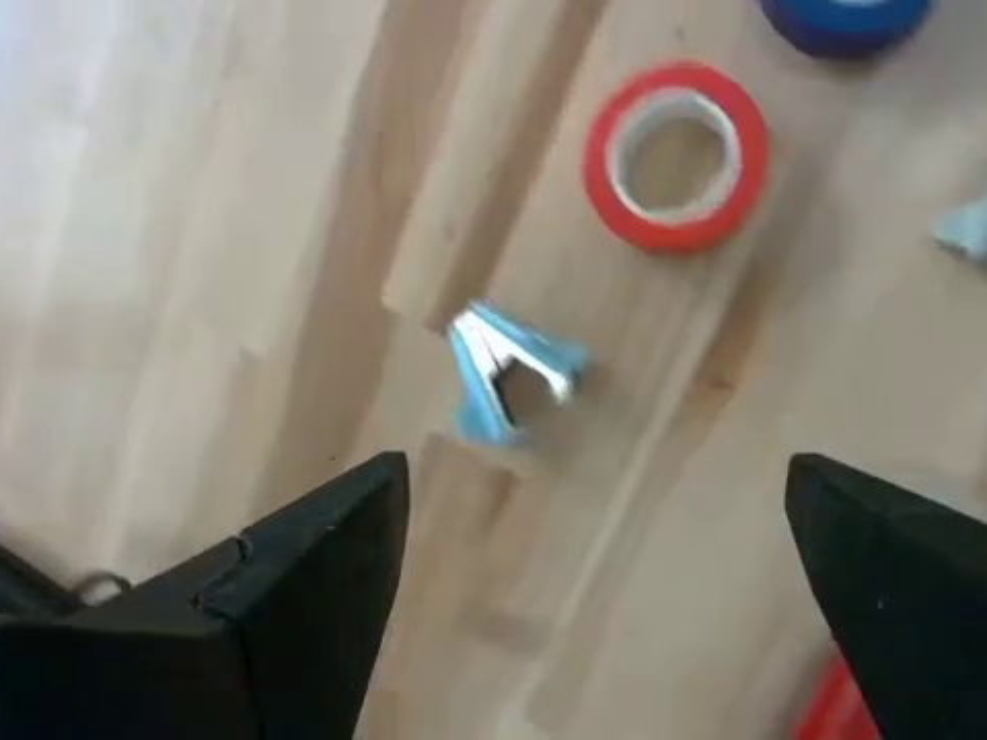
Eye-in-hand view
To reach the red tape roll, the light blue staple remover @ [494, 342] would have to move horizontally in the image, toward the right.
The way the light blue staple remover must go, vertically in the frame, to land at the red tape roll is up.
